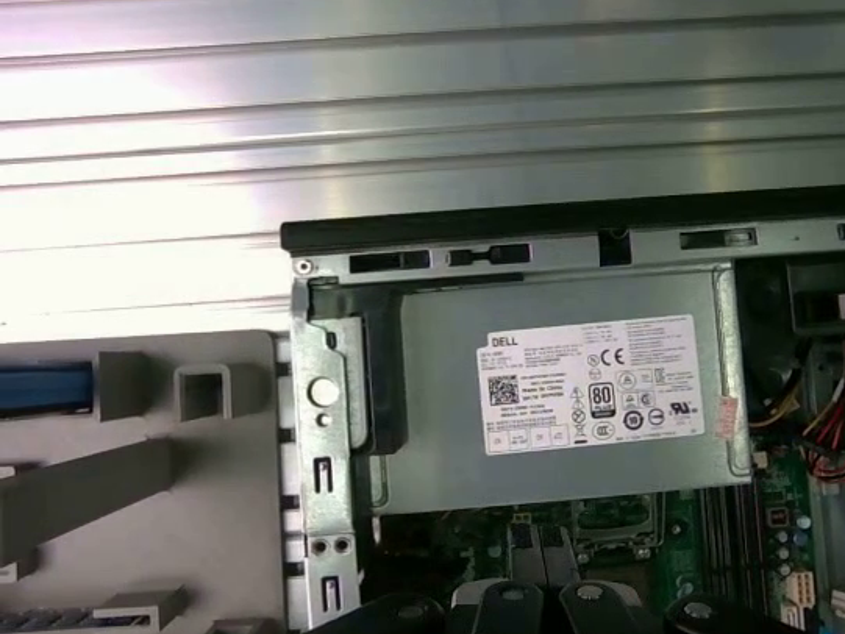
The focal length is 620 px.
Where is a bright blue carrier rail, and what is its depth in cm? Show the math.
Position in the image: (46, 389)
Edge pixels: (45, 366), (48, 413)
Size in the image = sqrt((48 - 45)^2 + (413 - 366)^2) = 47 px
True size ≈ 2.3 cm
Depth = focal length * true size / size in the image = 620 * 2.3 / 47 = 30.3 cm
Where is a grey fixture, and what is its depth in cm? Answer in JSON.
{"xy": [158, 480], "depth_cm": 34.8}
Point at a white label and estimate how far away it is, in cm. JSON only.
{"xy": [592, 386], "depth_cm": 21.6}
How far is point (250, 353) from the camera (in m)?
0.367
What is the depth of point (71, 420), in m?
0.359
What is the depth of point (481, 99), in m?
0.382
